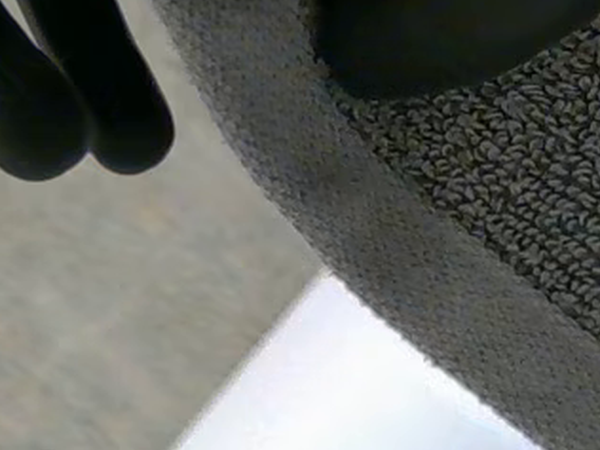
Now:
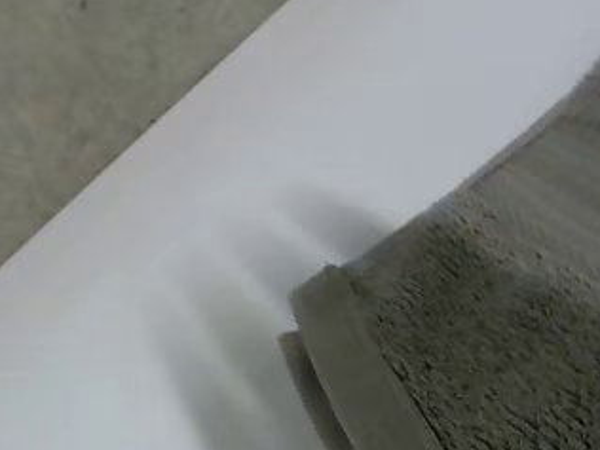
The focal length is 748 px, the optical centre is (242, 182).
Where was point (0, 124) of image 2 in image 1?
[214, 269]
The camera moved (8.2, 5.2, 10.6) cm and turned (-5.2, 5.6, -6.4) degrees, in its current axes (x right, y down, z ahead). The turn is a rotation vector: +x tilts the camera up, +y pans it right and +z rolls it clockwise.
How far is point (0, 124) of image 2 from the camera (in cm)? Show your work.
Match in image 1: (214, 269)
Lens distortion: small
With the camera's turn undone = (214, 269) rotated by (5.2, -5.6, 6.4) degrees = (135, 194)
Shift in x = 135 − 0 = 135 px
Pixels from centre = 135 − 242 = -107 px
Depth = (focal length × move right − pixels from centre × move ahead) ÷ shift = (748 × 8.2 − (-107) × 10.6) ÷ 135 = (6133.6 − (-1134.2)) ÷ 135 = 7267.8 ÷ 135 = 53.8 cm
